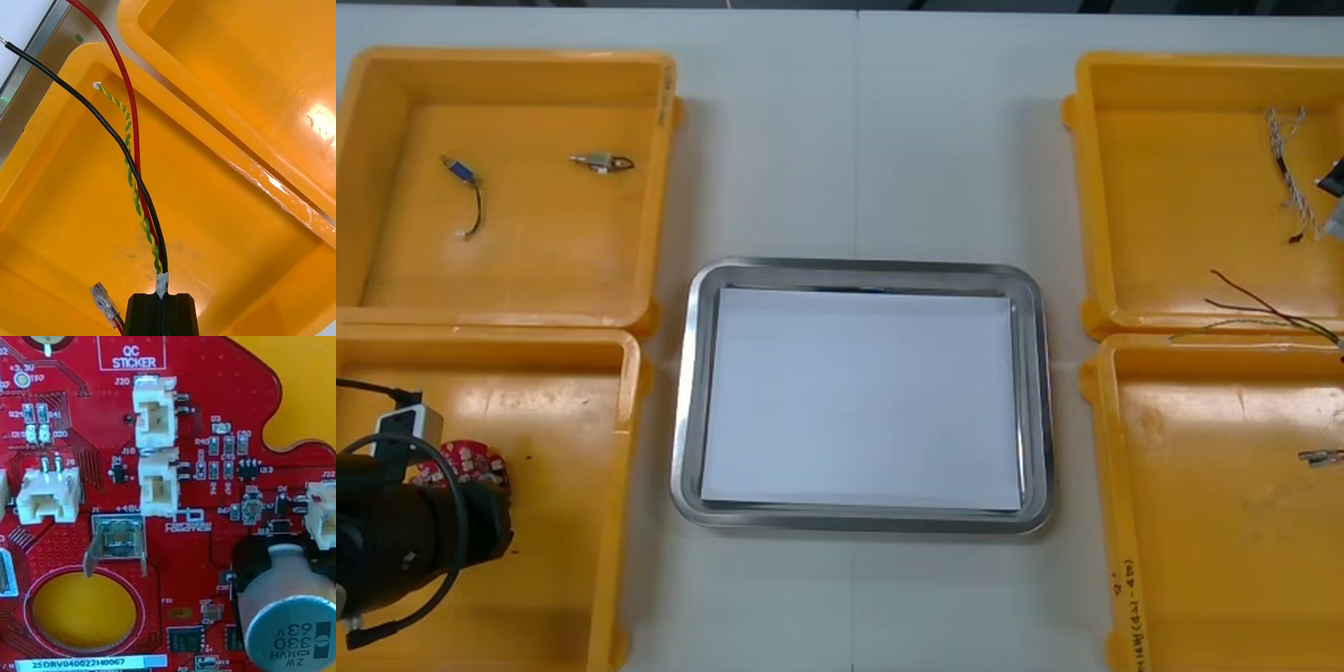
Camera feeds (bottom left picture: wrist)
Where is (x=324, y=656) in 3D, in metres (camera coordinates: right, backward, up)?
(0.025, -0.081, -0.024)

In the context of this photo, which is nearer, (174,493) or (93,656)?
(174,493)

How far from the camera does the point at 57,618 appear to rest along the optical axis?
9.6 centimetres

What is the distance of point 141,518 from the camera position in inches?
3.26

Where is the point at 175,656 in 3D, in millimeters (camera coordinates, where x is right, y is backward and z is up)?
(2, -96, -28)

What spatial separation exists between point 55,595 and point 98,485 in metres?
0.024

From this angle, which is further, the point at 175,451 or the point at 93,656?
the point at 93,656

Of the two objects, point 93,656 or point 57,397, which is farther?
point 93,656

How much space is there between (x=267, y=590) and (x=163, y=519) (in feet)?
0.064

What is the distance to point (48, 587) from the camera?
0.092m

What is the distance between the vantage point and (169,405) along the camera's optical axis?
0.071 m

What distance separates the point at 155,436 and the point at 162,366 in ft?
0.034

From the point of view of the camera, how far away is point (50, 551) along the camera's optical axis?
8.6cm

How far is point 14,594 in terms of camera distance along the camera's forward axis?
0.090m

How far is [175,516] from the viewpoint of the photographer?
83 mm

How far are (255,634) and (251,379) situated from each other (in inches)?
1.49

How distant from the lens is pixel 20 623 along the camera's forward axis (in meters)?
0.093

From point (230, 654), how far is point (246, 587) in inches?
0.80

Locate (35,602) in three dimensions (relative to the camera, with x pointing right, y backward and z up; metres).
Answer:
(-0.023, -0.092, -0.017)

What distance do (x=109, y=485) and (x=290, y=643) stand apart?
37mm

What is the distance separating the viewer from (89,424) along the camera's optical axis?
0.252ft
